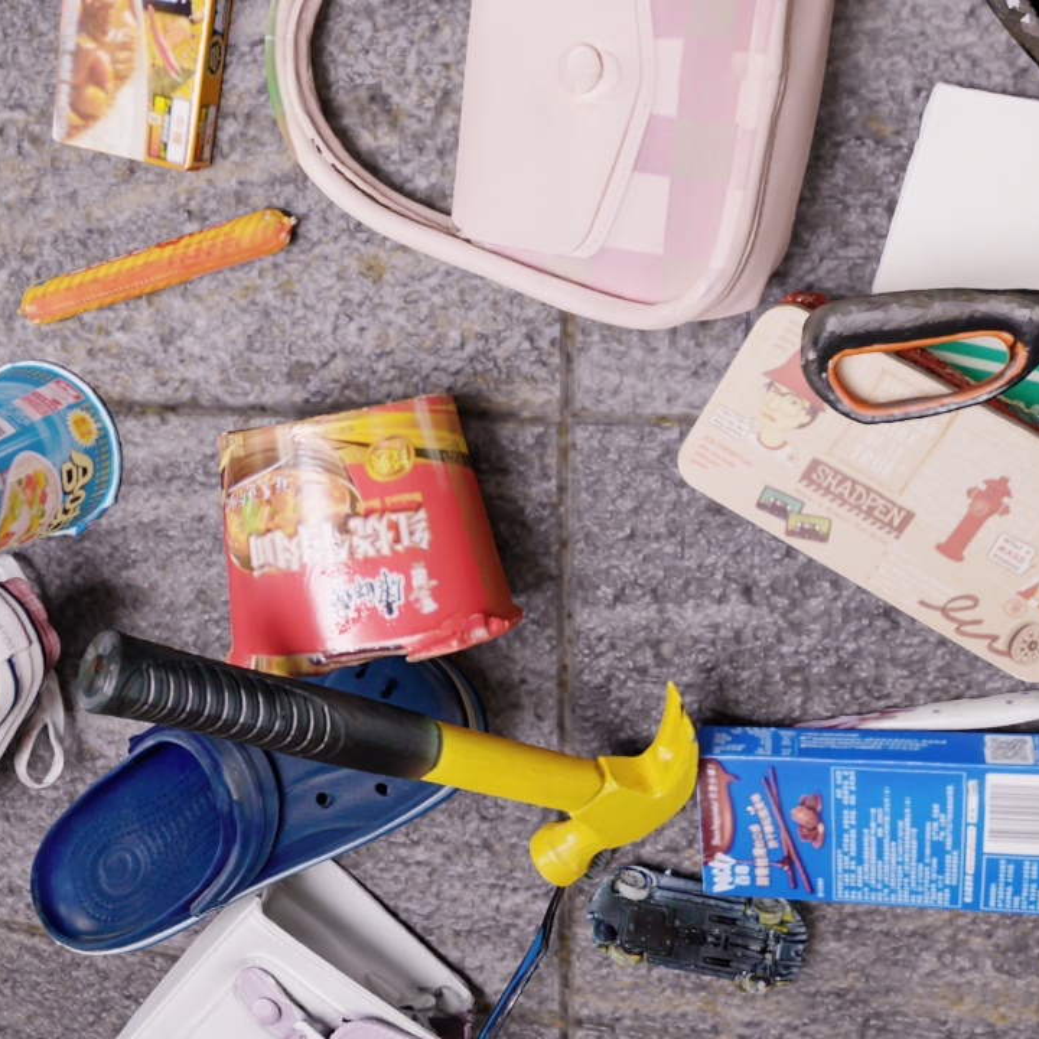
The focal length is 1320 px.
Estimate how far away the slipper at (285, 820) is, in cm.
64.9
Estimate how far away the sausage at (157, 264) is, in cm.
65.4
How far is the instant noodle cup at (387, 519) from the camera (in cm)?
60.5
